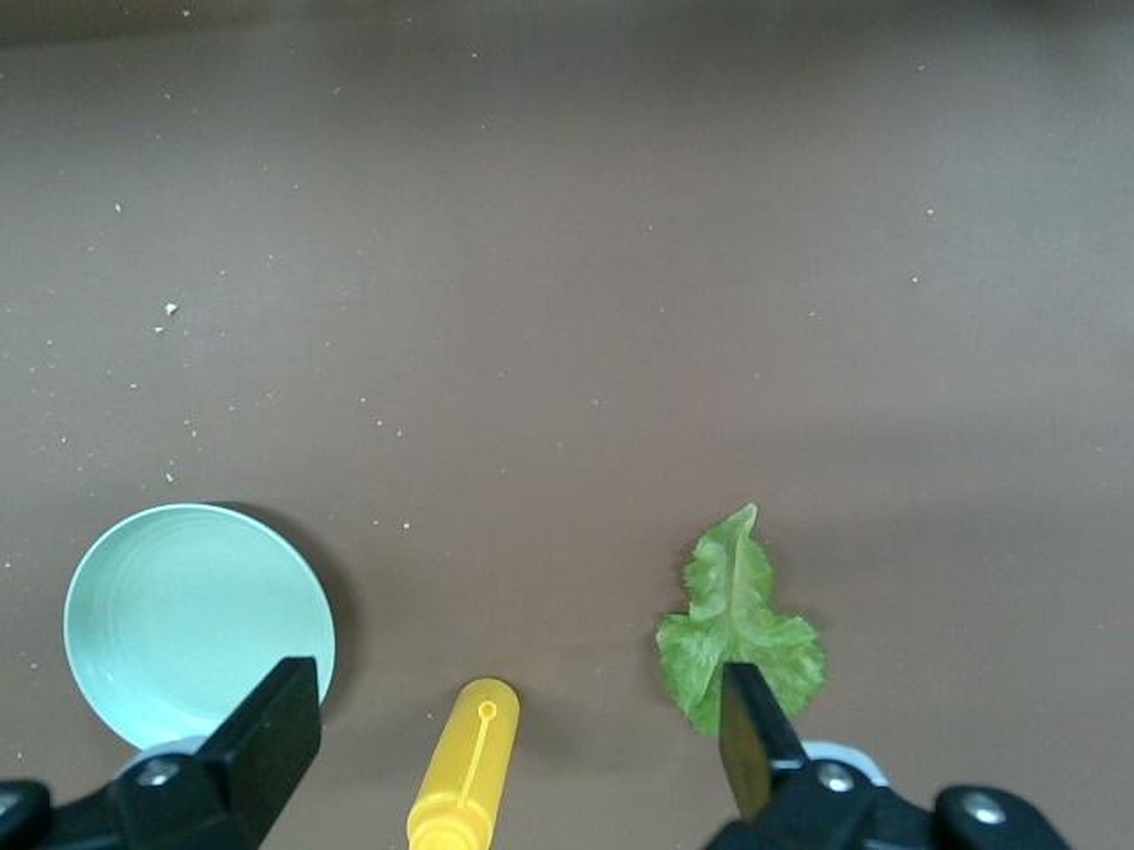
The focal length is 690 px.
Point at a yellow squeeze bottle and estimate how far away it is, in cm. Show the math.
Position in the image: (465, 772)
Opposite edges: (432, 759), (506, 776)
Span in the image = √((506 - 432)² + (776 - 759)²) = 76 px
True span ≈ 4.6 cm
Depth = focal length × true span / span in the image = 690 × 4.6 / 76 = 41.8 cm
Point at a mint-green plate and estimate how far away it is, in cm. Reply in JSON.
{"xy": [197, 620], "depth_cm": 50.5}
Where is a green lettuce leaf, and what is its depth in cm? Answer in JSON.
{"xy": [737, 631], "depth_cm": 48.4}
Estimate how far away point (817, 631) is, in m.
0.496
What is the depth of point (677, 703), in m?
0.507
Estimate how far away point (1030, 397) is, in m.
0.472
